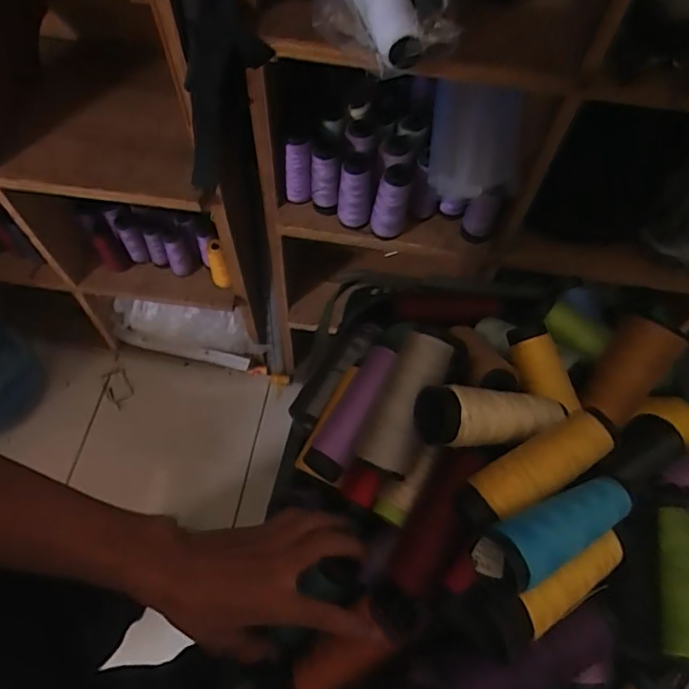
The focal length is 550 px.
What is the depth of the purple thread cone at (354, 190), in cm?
75.1
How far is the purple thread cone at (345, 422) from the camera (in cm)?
42.7
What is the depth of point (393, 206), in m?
0.73
